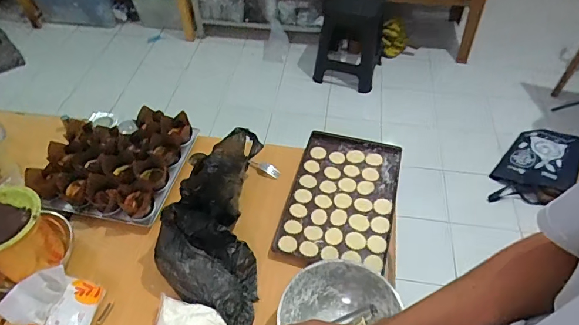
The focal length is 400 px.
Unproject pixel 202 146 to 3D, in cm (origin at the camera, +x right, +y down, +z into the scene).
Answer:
(-22.2, -4.0, 101.4)

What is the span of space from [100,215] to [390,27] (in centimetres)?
215.8

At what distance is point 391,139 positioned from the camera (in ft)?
8.51

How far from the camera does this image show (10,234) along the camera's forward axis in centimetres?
69.9

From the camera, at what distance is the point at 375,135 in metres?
2.53

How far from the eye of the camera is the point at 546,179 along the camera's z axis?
1885 mm

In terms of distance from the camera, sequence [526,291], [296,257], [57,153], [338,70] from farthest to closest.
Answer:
[338,70]
[57,153]
[296,257]
[526,291]

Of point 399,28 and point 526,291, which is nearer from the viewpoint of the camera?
point 526,291

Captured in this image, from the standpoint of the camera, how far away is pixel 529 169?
192.8cm

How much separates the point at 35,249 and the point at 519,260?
81.1 cm

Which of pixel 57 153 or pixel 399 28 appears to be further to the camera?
pixel 399 28

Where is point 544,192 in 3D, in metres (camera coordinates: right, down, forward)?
(1.188, 0.138, 1.857)

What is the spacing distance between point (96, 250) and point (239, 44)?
69.27 inches

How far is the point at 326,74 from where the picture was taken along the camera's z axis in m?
2.32

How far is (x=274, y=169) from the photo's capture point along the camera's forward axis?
3.246ft

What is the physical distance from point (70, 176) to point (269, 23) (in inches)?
65.16

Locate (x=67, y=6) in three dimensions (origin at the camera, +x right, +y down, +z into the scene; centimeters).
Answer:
(-131.0, -92.2, 234.5)

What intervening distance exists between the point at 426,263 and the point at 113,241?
1.39 metres

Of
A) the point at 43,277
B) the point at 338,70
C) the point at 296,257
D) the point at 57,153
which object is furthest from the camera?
the point at 338,70

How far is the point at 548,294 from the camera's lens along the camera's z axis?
42.3cm

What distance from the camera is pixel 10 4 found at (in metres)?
2.32

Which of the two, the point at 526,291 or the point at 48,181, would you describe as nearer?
the point at 526,291

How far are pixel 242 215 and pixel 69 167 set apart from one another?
1.391ft
